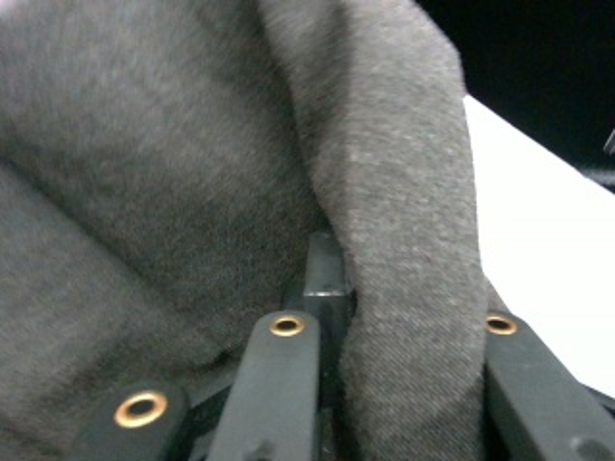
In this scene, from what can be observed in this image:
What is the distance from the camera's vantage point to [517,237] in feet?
1.067

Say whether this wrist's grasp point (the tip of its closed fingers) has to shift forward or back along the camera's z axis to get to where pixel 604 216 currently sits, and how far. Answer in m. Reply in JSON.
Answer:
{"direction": "forward", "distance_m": 0.261}

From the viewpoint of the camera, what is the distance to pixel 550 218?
0.350 meters

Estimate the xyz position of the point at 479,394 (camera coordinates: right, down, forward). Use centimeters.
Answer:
(2.7, 2.6, 6.3)

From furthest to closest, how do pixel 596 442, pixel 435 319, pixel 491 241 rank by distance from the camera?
pixel 491 241
pixel 435 319
pixel 596 442

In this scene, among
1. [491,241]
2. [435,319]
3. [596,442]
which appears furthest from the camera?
[491,241]

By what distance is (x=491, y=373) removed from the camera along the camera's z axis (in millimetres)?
62

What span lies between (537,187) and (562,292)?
0.371ft

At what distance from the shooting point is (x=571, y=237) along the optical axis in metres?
0.343

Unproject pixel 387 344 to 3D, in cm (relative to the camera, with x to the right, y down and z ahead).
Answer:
(1.3, 1.9, 6.8)

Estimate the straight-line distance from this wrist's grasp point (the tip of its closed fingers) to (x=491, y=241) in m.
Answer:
0.239

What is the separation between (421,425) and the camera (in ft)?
0.205

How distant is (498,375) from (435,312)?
14mm

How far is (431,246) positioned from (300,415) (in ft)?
0.125

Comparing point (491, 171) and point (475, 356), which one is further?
point (491, 171)

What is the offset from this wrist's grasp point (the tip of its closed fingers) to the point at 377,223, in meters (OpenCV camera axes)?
(-0.003, -0.009, -0.035)

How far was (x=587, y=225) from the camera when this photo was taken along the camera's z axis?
358mm

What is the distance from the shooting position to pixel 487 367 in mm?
64

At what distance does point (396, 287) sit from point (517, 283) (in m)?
0.266

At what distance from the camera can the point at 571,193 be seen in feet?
1.250

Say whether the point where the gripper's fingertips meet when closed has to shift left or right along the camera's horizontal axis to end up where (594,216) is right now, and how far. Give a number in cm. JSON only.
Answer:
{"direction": "right", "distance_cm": 25.0}

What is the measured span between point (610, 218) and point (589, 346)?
158mm

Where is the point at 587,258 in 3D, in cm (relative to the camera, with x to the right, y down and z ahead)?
(23.4, 2.3, 33.3)

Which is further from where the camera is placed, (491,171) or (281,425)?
(491,171)

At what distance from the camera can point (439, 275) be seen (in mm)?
72

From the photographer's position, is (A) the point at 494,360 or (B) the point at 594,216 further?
(B) the point at 594,216
